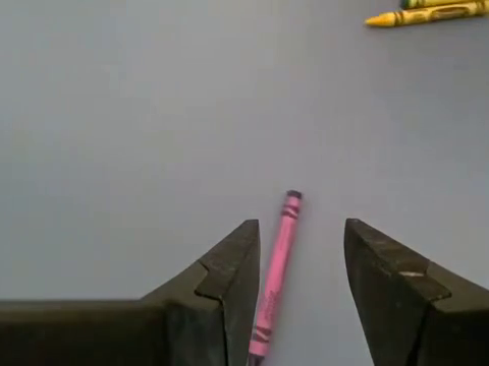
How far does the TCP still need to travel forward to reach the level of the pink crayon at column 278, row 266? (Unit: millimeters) About 42 millimeters
